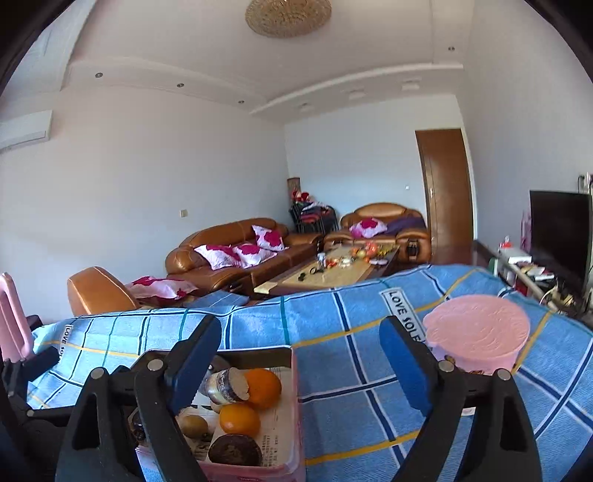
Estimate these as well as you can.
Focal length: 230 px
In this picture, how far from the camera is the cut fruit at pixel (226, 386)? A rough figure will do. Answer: 161mm
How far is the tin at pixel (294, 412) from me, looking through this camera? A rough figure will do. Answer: 145mm
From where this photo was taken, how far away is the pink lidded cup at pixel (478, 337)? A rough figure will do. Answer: 129mm
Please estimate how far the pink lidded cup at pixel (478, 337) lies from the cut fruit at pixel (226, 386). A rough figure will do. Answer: 209mm
